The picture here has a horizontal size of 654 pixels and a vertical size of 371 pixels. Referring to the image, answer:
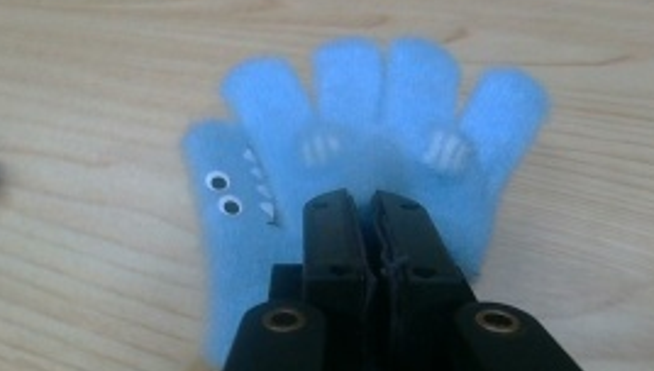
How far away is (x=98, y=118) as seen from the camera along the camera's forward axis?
0.204m

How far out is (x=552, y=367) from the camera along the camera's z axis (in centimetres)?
6.3

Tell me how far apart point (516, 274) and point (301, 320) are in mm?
120

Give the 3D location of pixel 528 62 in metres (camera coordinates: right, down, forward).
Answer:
(0.080, -0.049, 0.218)

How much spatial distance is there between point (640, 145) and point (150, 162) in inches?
7.06

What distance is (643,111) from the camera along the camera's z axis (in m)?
0.205

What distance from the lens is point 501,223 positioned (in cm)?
18.2

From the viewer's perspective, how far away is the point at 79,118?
0.670 feet

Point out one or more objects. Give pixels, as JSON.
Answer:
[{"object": "held glove", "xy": [364, 128]}]

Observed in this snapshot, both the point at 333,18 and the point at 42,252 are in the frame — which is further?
the point at 333,18

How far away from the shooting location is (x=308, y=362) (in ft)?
0.209

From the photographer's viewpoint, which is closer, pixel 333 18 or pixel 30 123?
pixel 30 123

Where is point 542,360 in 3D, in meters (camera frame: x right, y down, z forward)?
(0.026, 0.022, 0.065)

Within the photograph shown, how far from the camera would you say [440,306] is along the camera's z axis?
3.07 inches

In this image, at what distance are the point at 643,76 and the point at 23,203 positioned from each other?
239mm

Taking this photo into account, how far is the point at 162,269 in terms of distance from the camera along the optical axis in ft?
0.569

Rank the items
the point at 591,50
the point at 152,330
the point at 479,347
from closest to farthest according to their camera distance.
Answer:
1. the point at 479,347
2. the point at 152,330
3. the point at 591,50

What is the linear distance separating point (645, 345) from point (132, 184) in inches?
6.93
